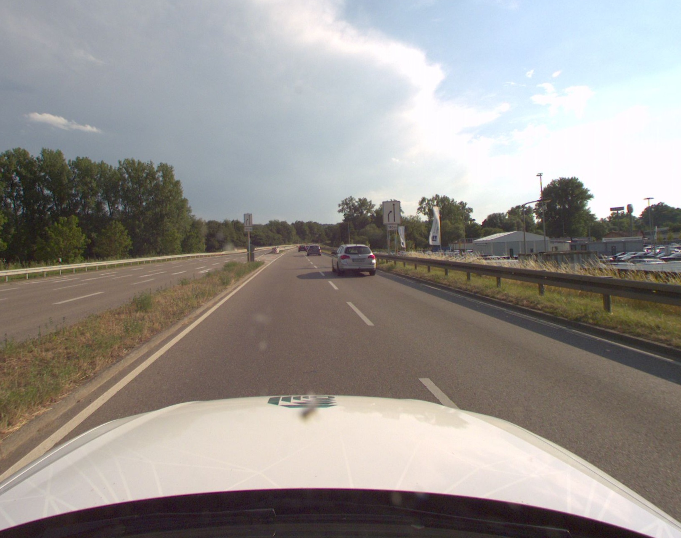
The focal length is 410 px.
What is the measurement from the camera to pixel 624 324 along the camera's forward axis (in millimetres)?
7156

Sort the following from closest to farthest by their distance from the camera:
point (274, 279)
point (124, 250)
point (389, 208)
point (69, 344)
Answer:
point (69, 344), point (274, 279), point (389, 208), point (124, 250)

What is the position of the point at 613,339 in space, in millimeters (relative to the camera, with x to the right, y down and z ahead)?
(4058, 1027, 6769)

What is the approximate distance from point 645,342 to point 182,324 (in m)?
7.32

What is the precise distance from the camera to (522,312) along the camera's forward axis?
920 centimetres

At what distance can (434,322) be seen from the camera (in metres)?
8.06

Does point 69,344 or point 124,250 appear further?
point 124,250

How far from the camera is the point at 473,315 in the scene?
8.83 m

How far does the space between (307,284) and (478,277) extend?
6143 millimetres

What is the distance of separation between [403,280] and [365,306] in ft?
23.4

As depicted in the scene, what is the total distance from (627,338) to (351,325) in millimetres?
4182

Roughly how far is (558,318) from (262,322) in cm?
552

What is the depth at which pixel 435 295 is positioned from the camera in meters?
12.0

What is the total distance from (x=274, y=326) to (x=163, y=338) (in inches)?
78.5

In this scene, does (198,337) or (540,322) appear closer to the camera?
(198,337)

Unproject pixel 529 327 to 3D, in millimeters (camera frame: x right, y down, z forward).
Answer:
(3251, 988, 7675)

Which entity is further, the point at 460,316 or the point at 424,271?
the point at 424,271

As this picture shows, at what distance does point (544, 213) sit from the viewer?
44.8 m

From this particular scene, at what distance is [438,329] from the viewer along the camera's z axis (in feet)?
24.5

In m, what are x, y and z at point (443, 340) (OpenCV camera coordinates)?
(1.52, 1.07, 6.55)

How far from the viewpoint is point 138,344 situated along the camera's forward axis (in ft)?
18.6

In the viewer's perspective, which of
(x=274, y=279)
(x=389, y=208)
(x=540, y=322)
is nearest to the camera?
(x=540, y=322)

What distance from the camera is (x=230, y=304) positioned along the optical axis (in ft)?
33.3
